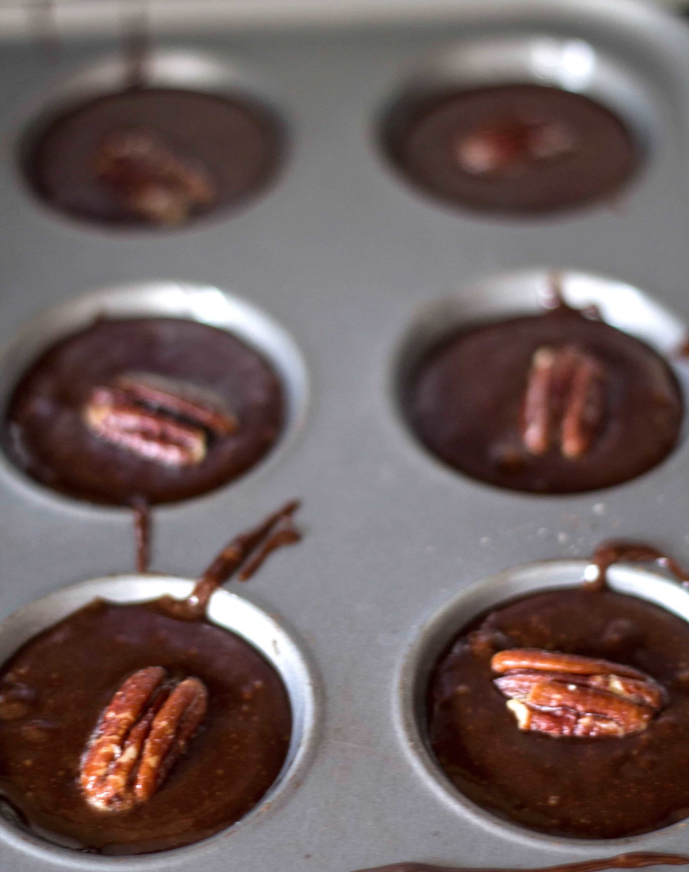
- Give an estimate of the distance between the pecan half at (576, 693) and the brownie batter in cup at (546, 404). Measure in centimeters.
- approx. 7.4 centimeters
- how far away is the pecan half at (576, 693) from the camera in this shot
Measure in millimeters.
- approx. 305 millimeters
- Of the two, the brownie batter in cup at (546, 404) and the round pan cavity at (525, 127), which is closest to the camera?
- the brownie batter in cup
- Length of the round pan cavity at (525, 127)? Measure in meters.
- approx. 0.074 meters
